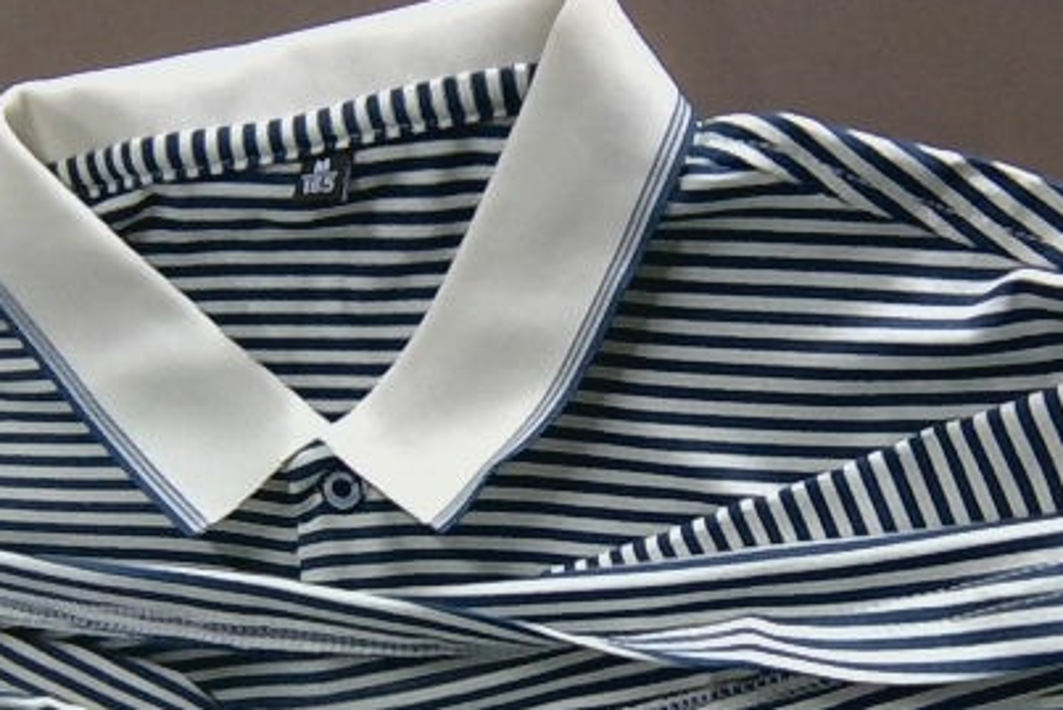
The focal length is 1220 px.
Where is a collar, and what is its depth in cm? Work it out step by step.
Location: (172, 394)
Opposite edges: (300, 33), (405, 507)
Span in pixels = √((405 − 300)² + (507 − 33)²) = 485 px
Actual span ≈ 12.1 cm
Depth = focal length × actual span ÷ span in pixels = 1220 × 12.1 ÷ 485 = 30.4 cm
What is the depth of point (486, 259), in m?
0.295
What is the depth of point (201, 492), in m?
0.315
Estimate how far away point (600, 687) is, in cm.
30.2
